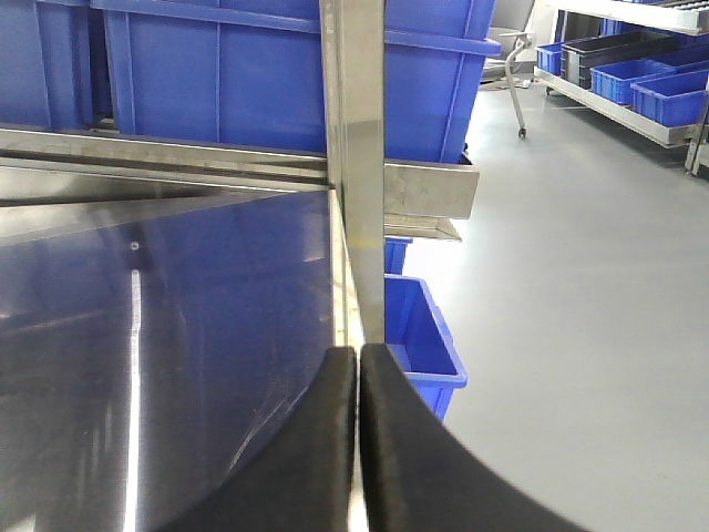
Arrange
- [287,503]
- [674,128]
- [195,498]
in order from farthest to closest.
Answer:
[674,128], [195,498], [287,503]

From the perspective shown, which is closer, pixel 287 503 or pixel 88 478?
pixel 287 503

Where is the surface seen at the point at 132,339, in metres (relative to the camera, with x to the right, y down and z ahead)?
(-0.152, 0.062, 0.379)

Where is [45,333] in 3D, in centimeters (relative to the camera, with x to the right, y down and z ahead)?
(-21.4, 5.8, 38.5)

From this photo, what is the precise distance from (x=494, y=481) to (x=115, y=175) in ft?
2.124

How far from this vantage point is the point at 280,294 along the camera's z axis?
0.431 metres

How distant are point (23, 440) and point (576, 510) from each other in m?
1.122

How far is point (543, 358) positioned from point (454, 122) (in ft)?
3.417

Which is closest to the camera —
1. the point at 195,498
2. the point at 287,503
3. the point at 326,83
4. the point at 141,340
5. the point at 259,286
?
the point at 287,503

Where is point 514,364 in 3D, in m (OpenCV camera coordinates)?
(0.447, 0.320, 1.532)

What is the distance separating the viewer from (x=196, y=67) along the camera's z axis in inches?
25.97

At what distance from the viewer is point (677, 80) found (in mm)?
3072

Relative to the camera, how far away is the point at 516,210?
97.24 inches

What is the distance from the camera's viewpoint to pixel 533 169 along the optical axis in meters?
2.928

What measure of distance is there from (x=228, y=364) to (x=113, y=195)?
1.210 ft

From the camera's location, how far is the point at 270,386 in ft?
1.100

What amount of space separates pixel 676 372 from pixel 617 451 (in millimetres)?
376

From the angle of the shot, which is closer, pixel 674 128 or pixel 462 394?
pixel 462 394

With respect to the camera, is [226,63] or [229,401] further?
[226,63]

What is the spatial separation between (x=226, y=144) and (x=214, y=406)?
0.443 metres

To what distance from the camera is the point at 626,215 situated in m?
2.388

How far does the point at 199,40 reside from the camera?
0.644 meters

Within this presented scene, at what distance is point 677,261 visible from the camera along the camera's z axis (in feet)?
6.648
